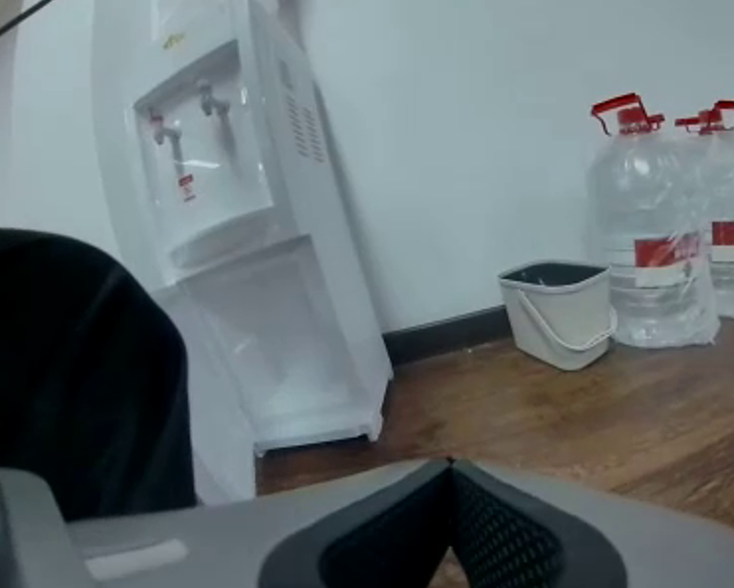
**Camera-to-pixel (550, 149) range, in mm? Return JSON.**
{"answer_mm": 613}

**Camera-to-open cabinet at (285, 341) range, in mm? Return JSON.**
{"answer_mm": 584}

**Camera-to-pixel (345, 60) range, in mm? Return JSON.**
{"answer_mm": 678}

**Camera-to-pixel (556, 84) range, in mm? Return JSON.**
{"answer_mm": 566}

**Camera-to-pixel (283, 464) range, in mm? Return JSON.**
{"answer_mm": 583}

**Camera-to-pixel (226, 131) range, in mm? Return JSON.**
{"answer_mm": 480}

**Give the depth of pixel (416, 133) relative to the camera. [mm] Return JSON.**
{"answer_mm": 687}

